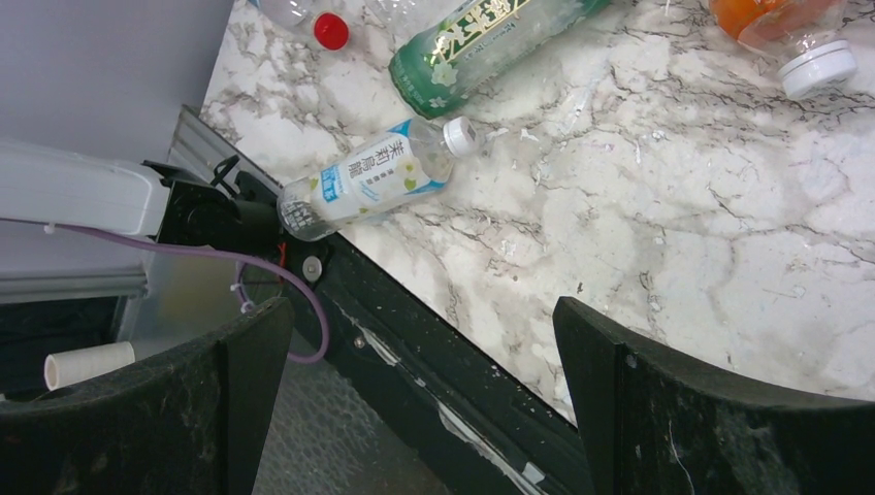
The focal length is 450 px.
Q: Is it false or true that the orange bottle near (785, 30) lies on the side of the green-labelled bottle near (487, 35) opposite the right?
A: False
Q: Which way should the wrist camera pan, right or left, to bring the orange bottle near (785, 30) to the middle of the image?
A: Right
